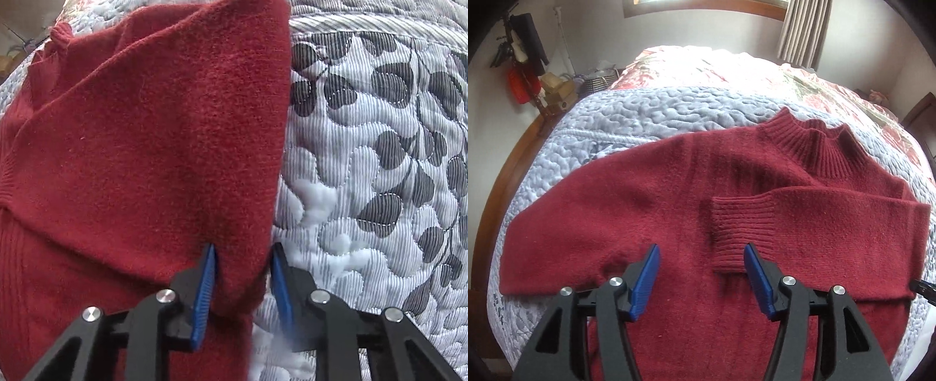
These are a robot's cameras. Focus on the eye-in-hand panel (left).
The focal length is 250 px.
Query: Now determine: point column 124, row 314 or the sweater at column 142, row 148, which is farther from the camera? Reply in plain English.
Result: Between the sweater at column 142, row 148 and point column 124, row 314, the one that lies farther from the camera is the sweater at column 142, row 148.
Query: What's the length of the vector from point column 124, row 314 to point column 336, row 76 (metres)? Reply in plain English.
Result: The vector from point column 124, row 314 to point column 336, row 76 has a length of 0.144m.
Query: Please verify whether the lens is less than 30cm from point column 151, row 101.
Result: yes
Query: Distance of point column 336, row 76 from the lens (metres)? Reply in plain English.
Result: The depth of point column 336, row 76 is 0.111m.
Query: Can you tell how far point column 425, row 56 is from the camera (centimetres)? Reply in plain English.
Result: Along the camera's viewing axis, point column 425, row 56 is 9.3cm out.
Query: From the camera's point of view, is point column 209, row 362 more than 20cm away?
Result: no
